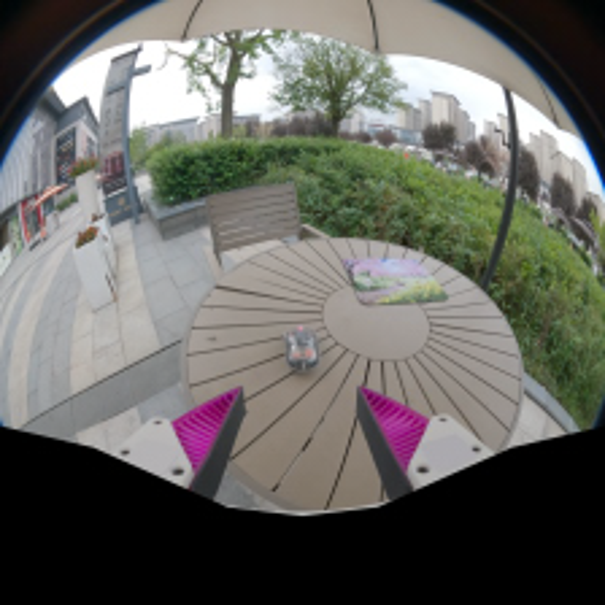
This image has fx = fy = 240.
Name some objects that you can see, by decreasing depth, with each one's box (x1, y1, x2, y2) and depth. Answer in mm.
1. green tree: [130, 127, 149, 170], 3483 mm
2. brown wooden chair: [205, 184, 327, 278], 1131 mm
3. colorful landscape placemat: [343, 259, 448, 305], 613 mm

